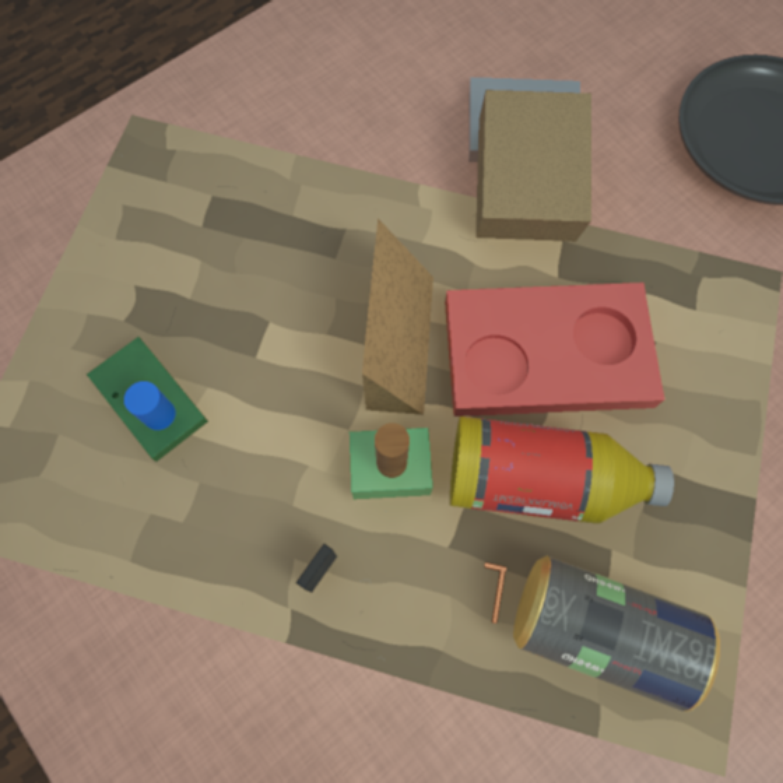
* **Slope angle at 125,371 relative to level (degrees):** 0 degrees
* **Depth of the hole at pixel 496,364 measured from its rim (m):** 0.007m
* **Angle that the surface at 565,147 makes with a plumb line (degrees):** 78 degrees
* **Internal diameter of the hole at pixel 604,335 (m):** 0.051m
